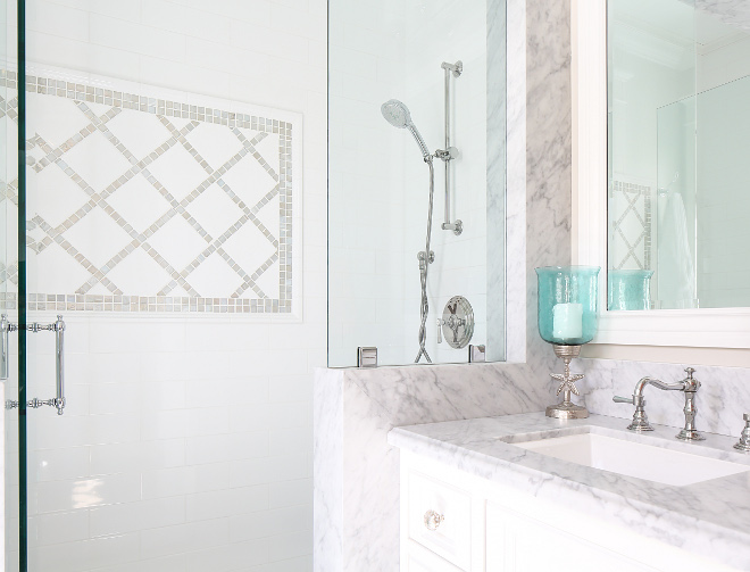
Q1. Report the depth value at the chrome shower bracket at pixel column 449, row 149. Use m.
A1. 1.96 metres

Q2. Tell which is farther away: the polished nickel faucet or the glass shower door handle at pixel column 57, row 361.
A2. the glass shower door handle

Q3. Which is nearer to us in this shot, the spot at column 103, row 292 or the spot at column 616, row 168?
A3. the spot at column 616, row 168

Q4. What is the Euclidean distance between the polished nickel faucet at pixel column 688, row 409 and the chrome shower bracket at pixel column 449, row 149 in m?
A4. 0.80 metres

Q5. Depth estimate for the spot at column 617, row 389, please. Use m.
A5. 1.84 metres

